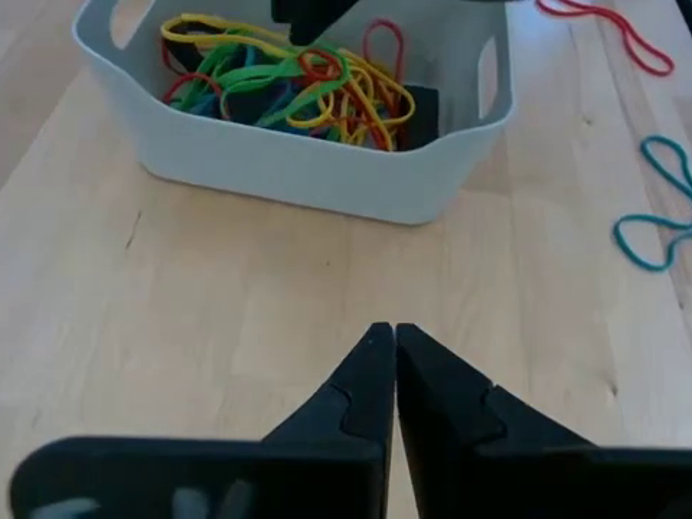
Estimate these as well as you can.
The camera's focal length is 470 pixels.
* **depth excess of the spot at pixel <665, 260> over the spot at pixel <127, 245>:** 2 inches
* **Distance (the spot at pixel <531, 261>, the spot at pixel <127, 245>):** 9 inches
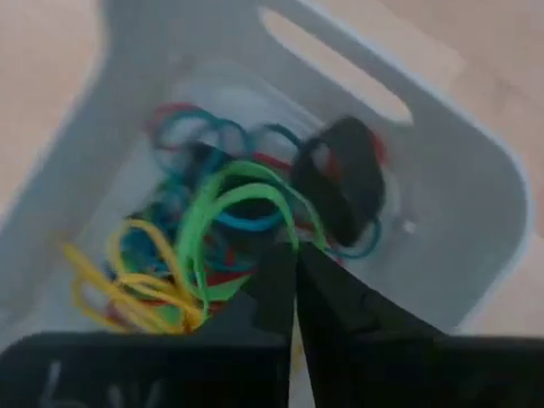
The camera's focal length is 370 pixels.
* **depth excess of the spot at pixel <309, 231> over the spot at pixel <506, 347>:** 5 inches
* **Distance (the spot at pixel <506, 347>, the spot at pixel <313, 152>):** 5 inches
